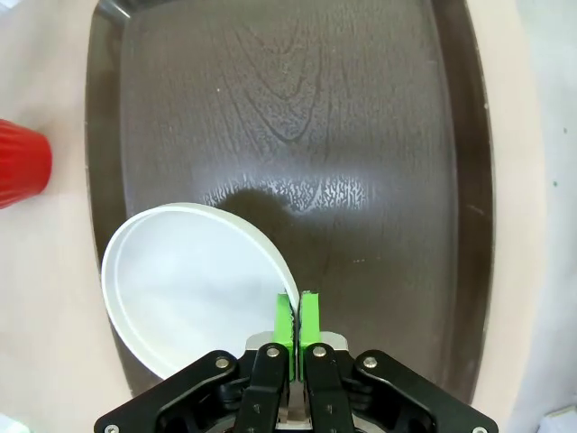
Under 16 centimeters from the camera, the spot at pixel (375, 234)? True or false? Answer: False
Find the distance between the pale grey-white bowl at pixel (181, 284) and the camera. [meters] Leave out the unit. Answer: 0.163
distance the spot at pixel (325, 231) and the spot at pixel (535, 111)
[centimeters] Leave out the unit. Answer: 19.7
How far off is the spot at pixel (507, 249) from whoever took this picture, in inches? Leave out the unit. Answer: 8.4
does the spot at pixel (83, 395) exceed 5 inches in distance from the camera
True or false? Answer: True
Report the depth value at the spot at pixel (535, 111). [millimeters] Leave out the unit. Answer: 194
